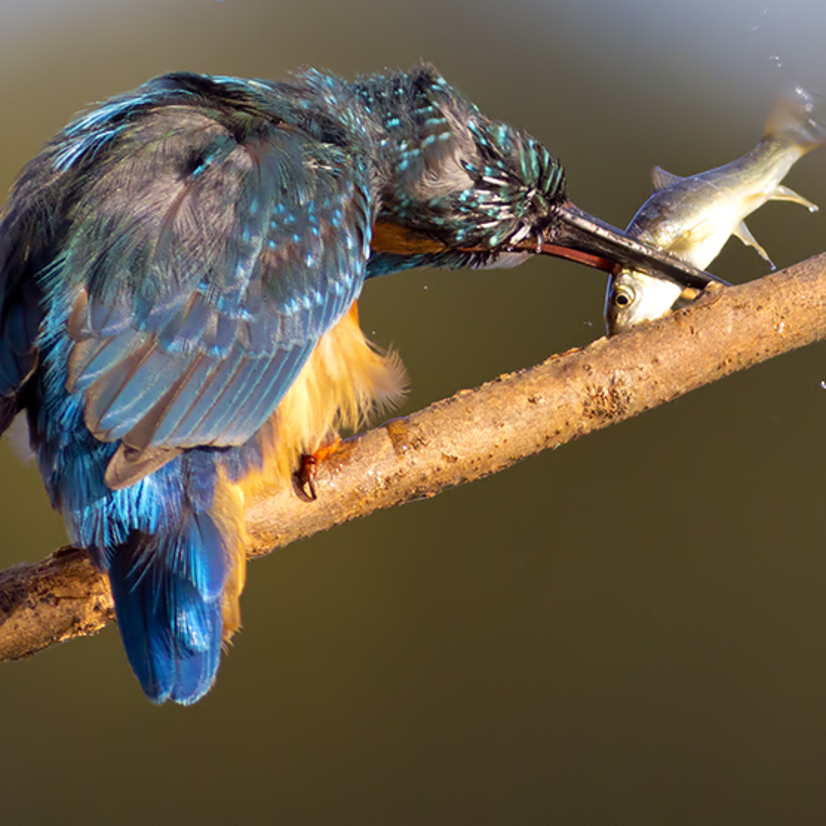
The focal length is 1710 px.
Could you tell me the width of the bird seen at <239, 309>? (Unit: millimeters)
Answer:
75 millimeters
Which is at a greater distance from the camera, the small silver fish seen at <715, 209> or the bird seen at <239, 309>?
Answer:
the small silver fish
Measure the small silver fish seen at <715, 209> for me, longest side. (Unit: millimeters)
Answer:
Roughly 60 millimeters at its longest.
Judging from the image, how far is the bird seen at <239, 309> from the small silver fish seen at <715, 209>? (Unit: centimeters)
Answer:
Close to 10.5 centimeters.
